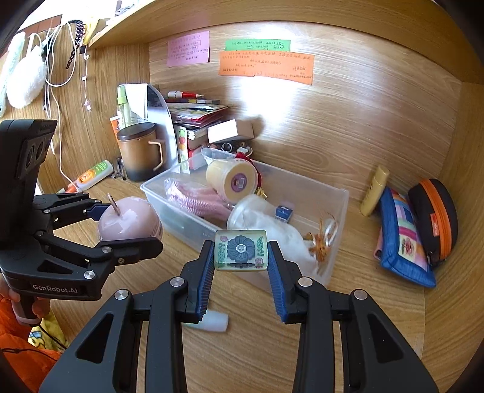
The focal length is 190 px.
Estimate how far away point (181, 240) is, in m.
0.26
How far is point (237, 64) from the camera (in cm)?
32.3
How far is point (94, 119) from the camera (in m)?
0.34
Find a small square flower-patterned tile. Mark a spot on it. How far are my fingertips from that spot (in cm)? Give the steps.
Where the fingertips would meet: pixel (240, 252), depth ≈ 12.9 cm
Small square flower-patterned tile: pixel (239, 250), depth ≈ 11.6 cm
Forward = object depth - fingertip depth = 11.6 - 12.9 = -1.3 cm
Right of the fingertips ≈ -0.1 cm
Down from the fingertips ≈ -0.5 cm
Straight-line distance = sqrt(forward^2 + right^2 + down^2) = sqrt((-1.3)^2 + (-0.1)^2 + (-0.5)^2) = 1.4 cm
